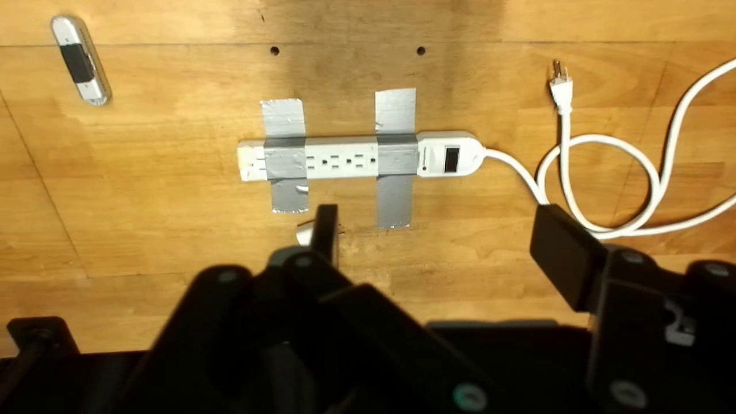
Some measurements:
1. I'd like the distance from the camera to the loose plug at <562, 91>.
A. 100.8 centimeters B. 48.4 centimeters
B. 48.4 centimeters
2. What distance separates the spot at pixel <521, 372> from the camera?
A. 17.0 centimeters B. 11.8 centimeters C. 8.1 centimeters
C. 8.1 centimeters
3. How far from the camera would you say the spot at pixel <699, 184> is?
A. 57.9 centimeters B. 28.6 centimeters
A. 57.9 centimeters
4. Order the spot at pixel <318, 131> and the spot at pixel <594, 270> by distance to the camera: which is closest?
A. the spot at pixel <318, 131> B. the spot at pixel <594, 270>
B. the spot at pixel <594, 270>
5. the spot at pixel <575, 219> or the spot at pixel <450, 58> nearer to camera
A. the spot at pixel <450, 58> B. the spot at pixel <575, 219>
A. the spot at pixel <450, 58>
